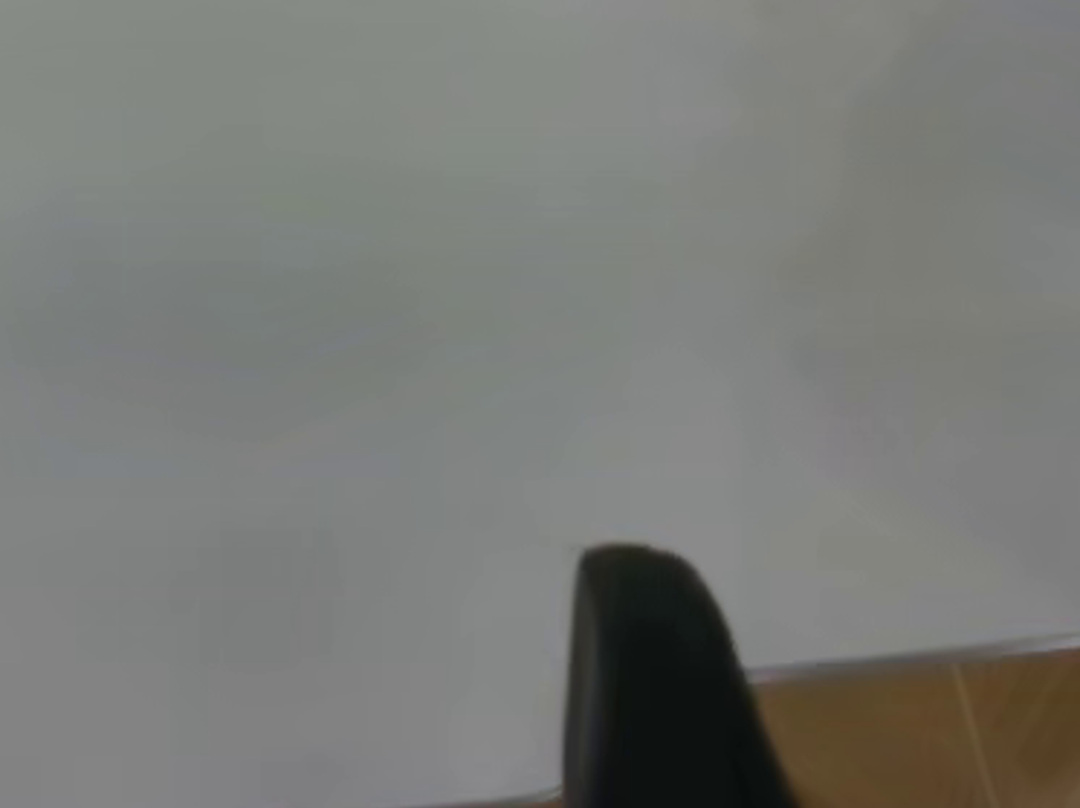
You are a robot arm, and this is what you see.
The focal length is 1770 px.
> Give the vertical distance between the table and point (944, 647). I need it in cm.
It's 0.0 cm up.
